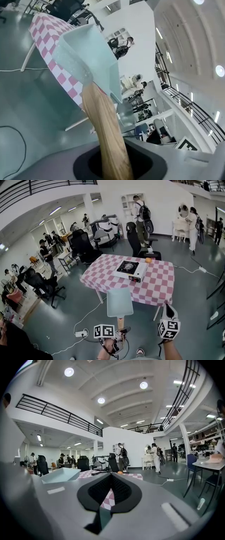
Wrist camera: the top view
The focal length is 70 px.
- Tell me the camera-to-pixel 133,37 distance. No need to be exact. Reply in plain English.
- 3.3 meters.
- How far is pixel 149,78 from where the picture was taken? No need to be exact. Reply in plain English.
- Pixel 149,78 sits about 4.0 meters away.
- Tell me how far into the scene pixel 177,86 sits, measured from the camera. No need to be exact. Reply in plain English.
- 7.1 meters from the camera.
